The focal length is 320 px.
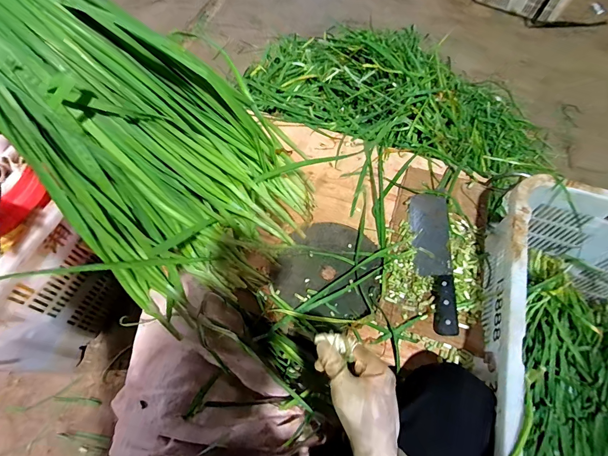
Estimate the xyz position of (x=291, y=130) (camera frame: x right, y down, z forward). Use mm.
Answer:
(-28, -221, 725)

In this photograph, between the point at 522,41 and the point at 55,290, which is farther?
the point at 522,41

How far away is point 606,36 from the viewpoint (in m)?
1.283

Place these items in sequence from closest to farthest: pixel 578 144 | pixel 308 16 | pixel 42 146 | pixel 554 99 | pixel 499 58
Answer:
pixel 42 146, pixel 578 144, pixel 554 99, pixel 499 58, pixel 308 16

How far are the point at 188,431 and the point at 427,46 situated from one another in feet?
3.247

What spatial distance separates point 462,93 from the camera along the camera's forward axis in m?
1.047

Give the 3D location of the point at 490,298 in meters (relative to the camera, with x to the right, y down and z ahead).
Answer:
(0.327, 0.124, 0.549)

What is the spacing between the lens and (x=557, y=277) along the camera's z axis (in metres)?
0.613

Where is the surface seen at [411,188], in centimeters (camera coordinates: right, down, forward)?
(21.9, -8.0, 64.4)

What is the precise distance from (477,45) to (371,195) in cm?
111.3

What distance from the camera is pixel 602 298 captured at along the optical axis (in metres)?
0.682

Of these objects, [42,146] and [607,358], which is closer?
[42,146]

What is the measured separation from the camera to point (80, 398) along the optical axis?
0.678 meters

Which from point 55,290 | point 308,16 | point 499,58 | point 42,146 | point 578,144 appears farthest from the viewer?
point 308,16

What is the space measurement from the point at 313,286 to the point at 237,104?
1.151 feet

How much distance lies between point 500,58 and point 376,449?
58.91 inches

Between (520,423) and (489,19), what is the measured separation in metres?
1.595

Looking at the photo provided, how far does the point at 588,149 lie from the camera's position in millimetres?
998

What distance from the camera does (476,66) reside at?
4.056ft

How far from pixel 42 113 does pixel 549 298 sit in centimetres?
77.4

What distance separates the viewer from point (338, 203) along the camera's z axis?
2.111 ft

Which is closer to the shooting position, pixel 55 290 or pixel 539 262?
pixel 55 290

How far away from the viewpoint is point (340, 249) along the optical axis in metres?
0.586
